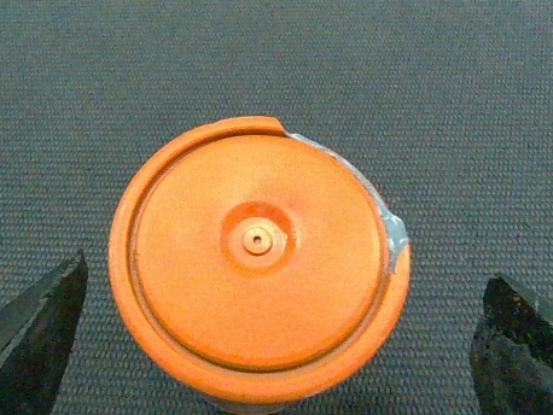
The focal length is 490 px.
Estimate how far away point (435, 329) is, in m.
0.141
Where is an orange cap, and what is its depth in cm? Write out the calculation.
Pixel: (258, 279)
Opposite edges: (150, 159), (357, 367)
Size in pixels = sqrt((357 - 150)**2 + (367 - 159)**2) = 293 px
Real size ~ 4.7 cm
Distance from the camera = focal length * real size / size in pixels = 490 * 4.7 / 293 = 7.9 cm
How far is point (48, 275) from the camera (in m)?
0.092
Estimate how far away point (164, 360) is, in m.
0.070
